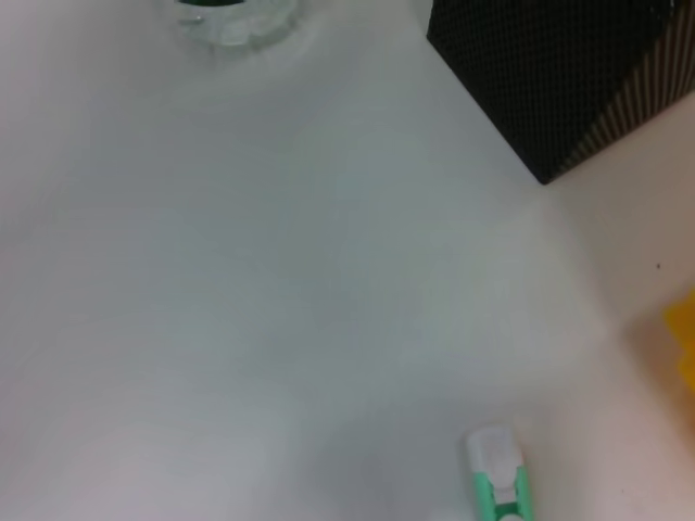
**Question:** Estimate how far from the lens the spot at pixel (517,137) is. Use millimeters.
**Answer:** I'd say 224 mm.

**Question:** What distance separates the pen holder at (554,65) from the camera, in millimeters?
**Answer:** 187 mm, roughly.

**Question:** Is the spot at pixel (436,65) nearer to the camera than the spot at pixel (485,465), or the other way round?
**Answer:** That would be the spot at pixel (485,465).

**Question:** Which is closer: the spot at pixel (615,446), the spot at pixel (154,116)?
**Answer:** Should be the spot at pixel (615,446).

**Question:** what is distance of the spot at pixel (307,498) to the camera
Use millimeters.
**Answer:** I'd say 202 mm.

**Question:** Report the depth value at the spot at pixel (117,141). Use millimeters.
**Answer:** It's about 234 mm away.

